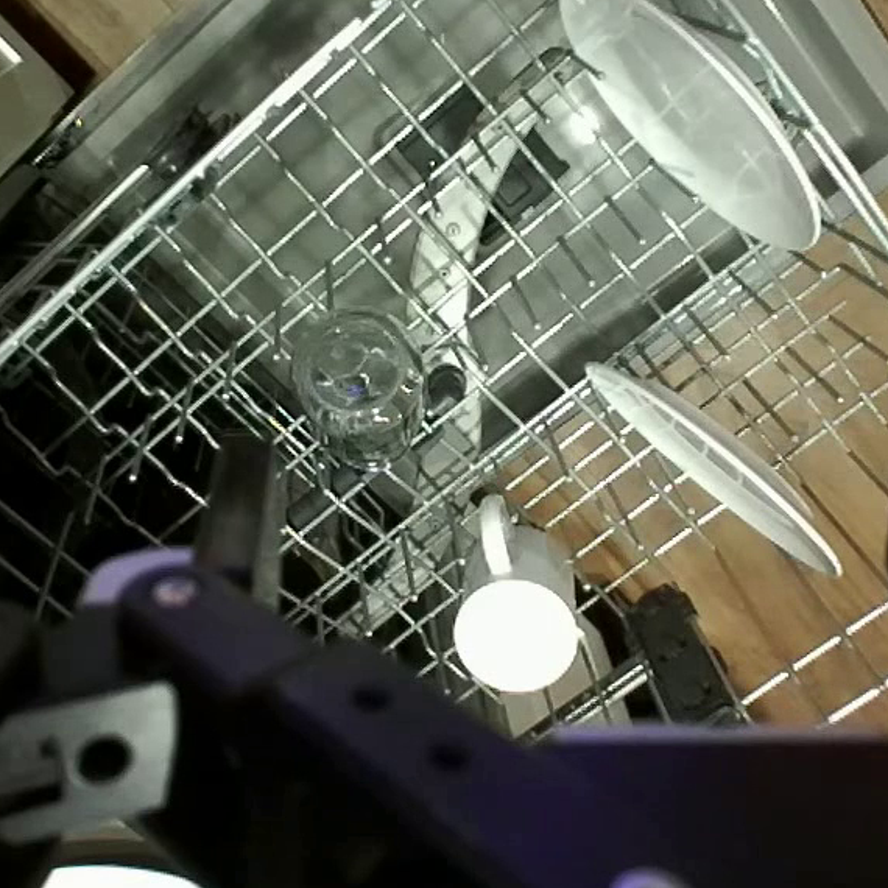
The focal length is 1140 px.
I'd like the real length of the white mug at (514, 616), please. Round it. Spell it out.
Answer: Twelve centimetres.
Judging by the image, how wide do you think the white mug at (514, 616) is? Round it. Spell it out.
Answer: Seven centimetres.
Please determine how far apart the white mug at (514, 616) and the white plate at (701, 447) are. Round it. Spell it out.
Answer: Seventeen centimetres.
